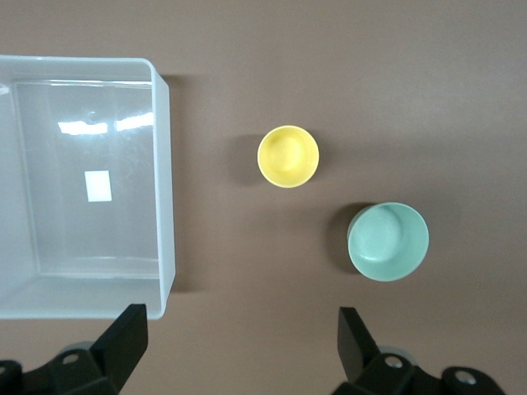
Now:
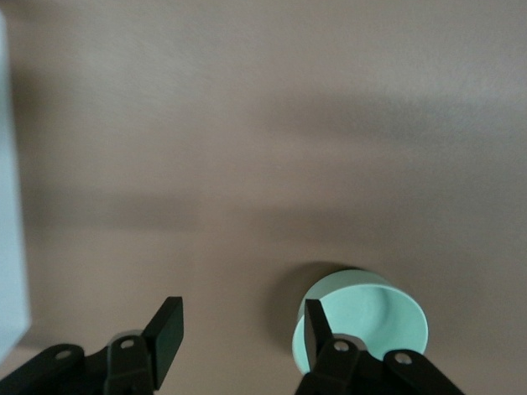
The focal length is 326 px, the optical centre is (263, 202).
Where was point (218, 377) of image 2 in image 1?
[299, 297]
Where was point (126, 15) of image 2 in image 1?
[231, 78]
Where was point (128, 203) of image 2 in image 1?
[236, 182]
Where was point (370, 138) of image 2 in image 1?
[370, 124]
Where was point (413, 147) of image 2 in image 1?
[395, 125]
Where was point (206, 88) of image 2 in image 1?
[276, 110]
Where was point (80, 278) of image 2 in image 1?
[208, 236]
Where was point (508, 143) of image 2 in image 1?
[449, 115]
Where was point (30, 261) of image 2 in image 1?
[177, 229]
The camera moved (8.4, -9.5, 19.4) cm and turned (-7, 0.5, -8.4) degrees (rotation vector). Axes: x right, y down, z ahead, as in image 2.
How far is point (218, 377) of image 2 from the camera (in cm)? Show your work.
Match in image 1: (299, 297)
Lens distortion: small
With the camera's turn undone = (299, 297) rotated by (7, -0.5, 8.4) degrees = (284, 259)
Shift in y = 259 - 377 = -118 px
Pixels from centre = 259 - 202 = 57 px
Depth = (focal length * move down - pixels from centre * move ahead) / shift = (326 * (-9.5) - 57 * 19.4) / (-118) = (-3097 - 1105.8) / (-118) = -4202.8 / (-118) = 35.6 cm
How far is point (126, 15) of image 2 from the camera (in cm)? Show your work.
Match in image 1: (231, 78)
Lens distortion: small
With the camera's turn undone = (231, 78) rotated by (7, -0.5, 8.4) degrees = (249, 26)
Shift in x = 249 - 126 = 123 px
Pixels from centre = 249 - 263 = -14 px
Depth = (focal length * move right - pixels from centre * move ahead) / shift = (326 * 8.4 - (-14) * 19.4) / 123 = (2738.4 - (-271.6)) / 123 = 3010 / 123 = 24.5 cm
